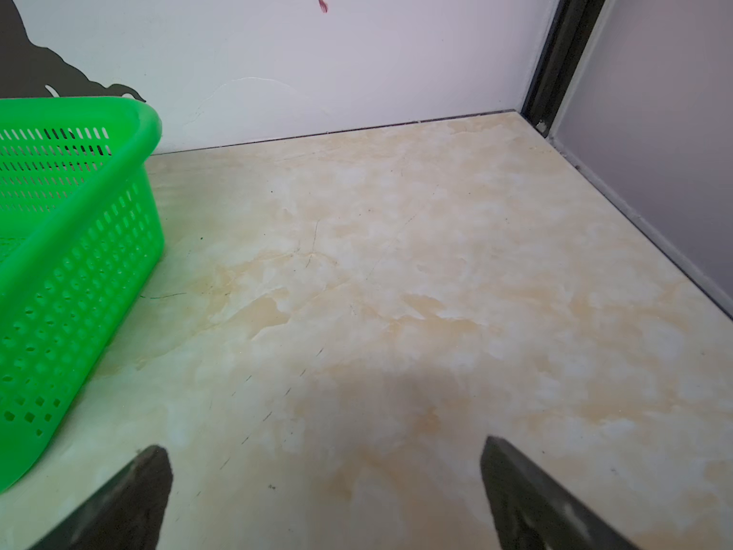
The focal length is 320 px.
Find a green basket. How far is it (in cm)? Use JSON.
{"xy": [17, 222], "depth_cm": 30.2}
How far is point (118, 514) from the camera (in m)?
0.07
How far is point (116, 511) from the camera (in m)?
0.07
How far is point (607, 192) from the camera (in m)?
0.34
